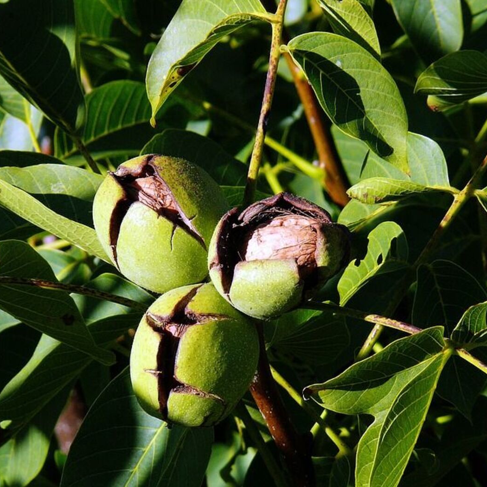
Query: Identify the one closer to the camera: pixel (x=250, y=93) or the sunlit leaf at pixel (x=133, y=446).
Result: Weighing pixel (x=250, y=93) against the sunlit leaf at pixel (x=133, y=446) for camera distance, the nearer is the sunlit leaf at pixel (x=133, y=446).
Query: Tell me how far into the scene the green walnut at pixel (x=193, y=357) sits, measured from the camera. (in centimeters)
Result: The green walnut at pixel (x=193, y=357) has a depth from the camera of 42.7 cm.
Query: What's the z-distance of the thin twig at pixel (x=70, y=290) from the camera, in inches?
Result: From where the picture was taken, the thin twig at pixel (x=70, y=290) is about 18.8 in away.
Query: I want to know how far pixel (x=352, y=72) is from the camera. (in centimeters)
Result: Pixel (x=352, y=72) sits 48.0 cm from the camera.
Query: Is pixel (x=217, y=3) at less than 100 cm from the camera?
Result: yep
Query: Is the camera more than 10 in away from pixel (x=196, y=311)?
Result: yep
